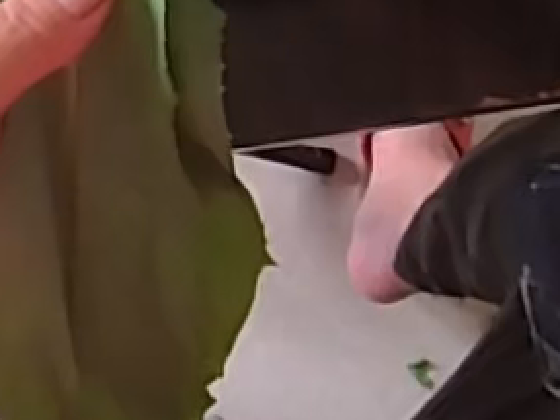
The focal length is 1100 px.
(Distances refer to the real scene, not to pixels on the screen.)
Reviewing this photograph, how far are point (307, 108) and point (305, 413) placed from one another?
52.1 cm

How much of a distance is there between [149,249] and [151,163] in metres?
0.03

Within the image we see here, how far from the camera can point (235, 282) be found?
364 millimetres

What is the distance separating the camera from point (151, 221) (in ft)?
1.06

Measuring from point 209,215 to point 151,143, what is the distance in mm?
32

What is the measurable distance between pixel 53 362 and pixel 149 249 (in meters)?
0.05

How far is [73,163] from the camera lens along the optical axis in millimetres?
319

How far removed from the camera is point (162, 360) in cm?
34.8

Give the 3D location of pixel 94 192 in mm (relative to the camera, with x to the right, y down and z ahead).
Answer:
(-55, -5, 323)

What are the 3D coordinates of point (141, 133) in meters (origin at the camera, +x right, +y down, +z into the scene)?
(-0.039, -0.021, 0.305)

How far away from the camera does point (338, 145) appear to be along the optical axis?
0.82 meters

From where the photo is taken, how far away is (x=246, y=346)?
2.697ft

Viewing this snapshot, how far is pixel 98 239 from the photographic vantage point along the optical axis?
0.33 m

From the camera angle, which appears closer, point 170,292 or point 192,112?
point 192,112

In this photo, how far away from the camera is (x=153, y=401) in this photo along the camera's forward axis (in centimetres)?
35.8

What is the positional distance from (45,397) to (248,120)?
109 millimetres

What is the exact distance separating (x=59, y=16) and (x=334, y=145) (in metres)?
0.56

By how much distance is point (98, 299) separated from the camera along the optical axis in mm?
342

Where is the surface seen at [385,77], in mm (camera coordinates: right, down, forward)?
(33, -41, 341)
